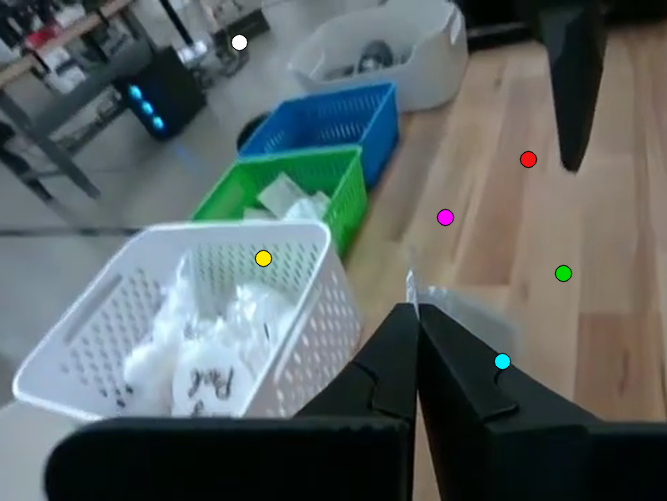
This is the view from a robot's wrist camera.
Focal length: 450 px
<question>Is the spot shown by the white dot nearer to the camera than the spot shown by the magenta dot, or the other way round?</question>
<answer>spot shown by the magenta dot</answer>
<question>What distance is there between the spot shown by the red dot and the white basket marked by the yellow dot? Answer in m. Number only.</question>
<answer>0.241</answer>
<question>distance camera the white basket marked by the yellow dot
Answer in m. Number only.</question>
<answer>0.337</answer>
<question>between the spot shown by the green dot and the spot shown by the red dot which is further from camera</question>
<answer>spot shown by the red dot</answer>
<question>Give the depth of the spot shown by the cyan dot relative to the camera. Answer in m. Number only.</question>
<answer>0.073</answer>
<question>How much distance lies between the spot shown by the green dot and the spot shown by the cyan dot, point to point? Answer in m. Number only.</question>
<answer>0.247</answer>
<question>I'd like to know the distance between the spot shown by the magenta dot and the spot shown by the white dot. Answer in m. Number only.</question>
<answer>4.556</answer>
